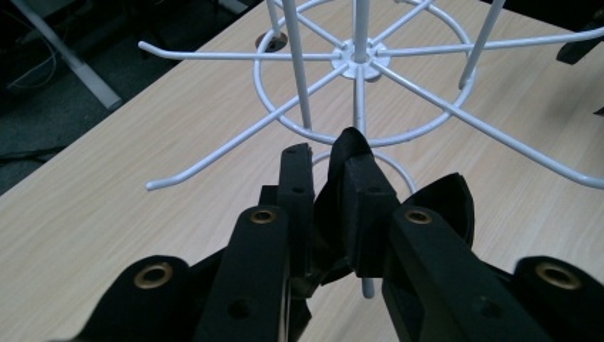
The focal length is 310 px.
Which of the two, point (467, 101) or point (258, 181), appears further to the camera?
point (467, 101)

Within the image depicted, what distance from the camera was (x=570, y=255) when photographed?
0.280 meters

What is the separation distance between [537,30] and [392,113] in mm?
251

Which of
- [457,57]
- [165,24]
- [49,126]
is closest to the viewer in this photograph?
[457,57]

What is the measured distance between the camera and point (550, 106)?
36.0 centimetres

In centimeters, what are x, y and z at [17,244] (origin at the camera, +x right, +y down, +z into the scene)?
(-31.6, 8.1, 34.1)

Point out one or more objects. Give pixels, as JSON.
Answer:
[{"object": "black strip", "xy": [348, 153]}, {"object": "thin upright wire", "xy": [359, 107]}]

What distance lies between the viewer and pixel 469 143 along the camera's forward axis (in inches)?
13.65

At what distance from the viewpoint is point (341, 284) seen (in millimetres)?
288

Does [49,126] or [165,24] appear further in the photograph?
[165,24]

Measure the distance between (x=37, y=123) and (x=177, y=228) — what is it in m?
1.361

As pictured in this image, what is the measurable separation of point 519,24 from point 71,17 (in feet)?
5.950

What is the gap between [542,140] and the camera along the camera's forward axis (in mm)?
339

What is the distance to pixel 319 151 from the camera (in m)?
0.358

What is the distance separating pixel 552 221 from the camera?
29.6cm

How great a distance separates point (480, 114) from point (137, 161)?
41.7cm

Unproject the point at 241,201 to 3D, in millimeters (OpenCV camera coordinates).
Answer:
(-66, 33, 339)

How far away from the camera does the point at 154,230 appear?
333 millimetres
